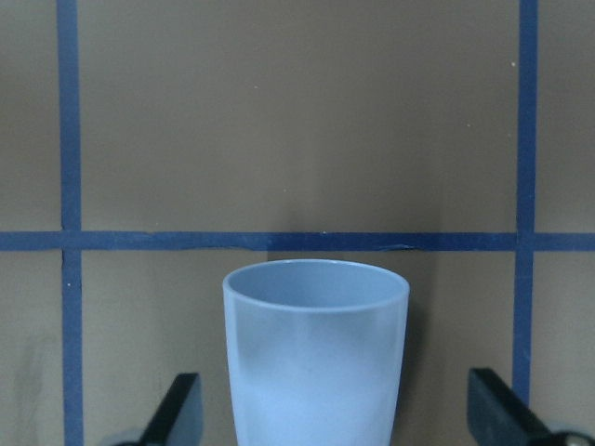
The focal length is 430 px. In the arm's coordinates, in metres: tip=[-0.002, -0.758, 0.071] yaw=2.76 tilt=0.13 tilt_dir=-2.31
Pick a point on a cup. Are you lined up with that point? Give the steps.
Cup: pixel (314, 325)
Where the gripper would land: (331, 379)
Offset right in the picture ≈ -0.007 m
Offset up in the picture ≈ 0.022 m
Picture right, in the arm's axes = (cos(yaw), sin(yaw)) = (cos(2.76), sin(2.76)) = (-0.928, 0.372)
Picture up, in the arm's axes = (-sin(yaw), cos(yaw)) = (-0.372, -0.928)
Move = offset right × picture right + offset up × picture up = -0.007 × (-0.928, 0.372) + 0.022 × (-0.372, -0.928) = (-0.002, -0.023) m
Goal = tip + move = (-0.002, -0.758) + (-0.002, -0.023) = (-0.004, -0.781) m
Distance to move = √((-0.002)² + (-0.023)²) = 0.023 m
Lined up (within 0.02 m)? 0.023 ≥ 0.02, so no
